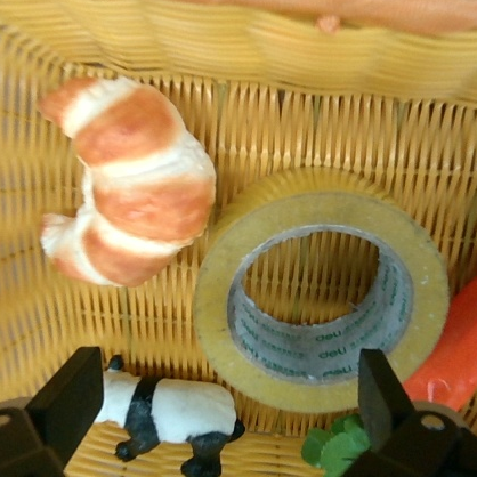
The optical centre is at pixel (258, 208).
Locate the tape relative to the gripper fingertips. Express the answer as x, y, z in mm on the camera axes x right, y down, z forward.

(28, 17, 54)

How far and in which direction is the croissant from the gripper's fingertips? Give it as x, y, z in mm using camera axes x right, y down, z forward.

(-34, -74, 16)

